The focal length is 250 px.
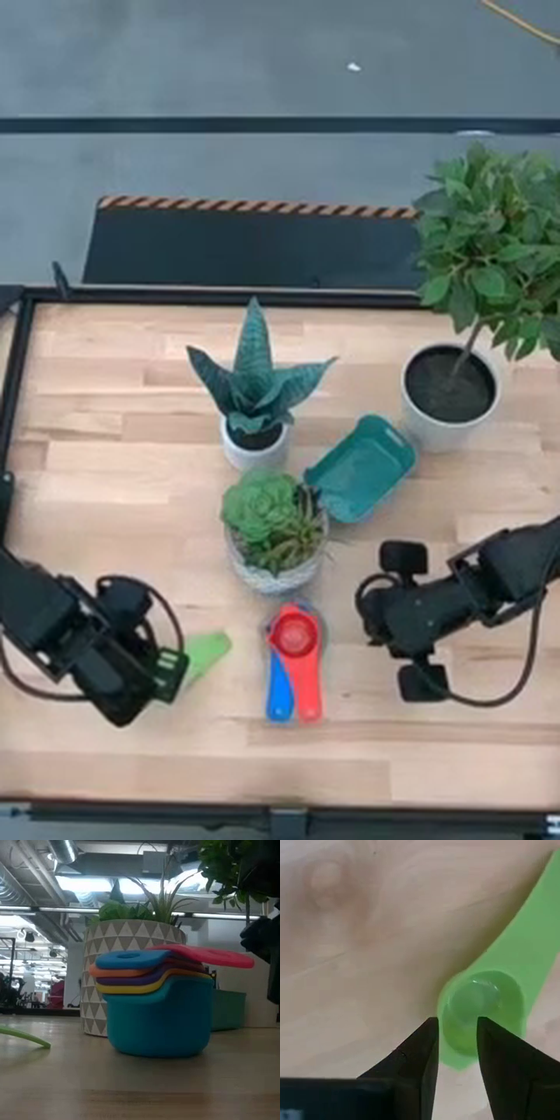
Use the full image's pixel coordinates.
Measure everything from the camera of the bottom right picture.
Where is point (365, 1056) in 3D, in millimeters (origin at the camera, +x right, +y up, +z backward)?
(-34, -47, -158)

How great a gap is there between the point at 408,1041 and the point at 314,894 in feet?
0.286

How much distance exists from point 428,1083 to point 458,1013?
8.3 centimetres

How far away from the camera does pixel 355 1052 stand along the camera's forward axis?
156mm

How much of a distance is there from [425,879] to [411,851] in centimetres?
1.5

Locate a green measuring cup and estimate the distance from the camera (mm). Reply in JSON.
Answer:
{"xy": [493, 998], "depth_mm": 151}

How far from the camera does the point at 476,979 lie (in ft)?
0.470

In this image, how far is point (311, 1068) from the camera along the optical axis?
0.153 m

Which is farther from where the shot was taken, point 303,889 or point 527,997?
point 527,997

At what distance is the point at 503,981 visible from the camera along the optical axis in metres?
0.145

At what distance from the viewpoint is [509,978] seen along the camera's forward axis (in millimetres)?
141

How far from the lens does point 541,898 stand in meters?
0.137

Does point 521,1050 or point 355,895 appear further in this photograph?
point 355,895

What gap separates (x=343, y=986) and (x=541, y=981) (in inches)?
4.52

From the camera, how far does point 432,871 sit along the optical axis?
131 mm

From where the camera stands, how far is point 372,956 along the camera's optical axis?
138 millimetres

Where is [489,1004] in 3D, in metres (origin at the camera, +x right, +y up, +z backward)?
(0.043, -0.015, -0.151)

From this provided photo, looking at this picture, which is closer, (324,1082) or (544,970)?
(324,1082)
